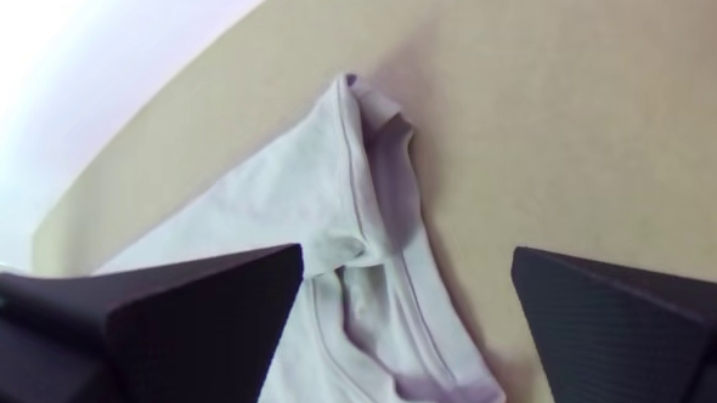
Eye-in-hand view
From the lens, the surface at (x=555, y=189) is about 7.3 in away.
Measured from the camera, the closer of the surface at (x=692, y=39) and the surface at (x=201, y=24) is the surface at (x=692, y=39).
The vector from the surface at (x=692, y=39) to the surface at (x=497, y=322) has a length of 7.0 in.
